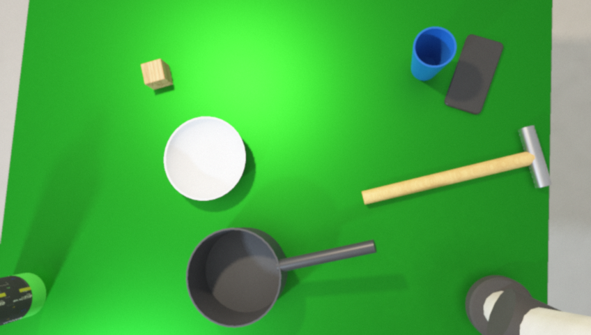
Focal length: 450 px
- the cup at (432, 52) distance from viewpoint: 84.4 centimetres
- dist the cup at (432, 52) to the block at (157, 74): 53.4 centimetres
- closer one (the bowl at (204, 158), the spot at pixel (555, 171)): the bowl at (204, 158)
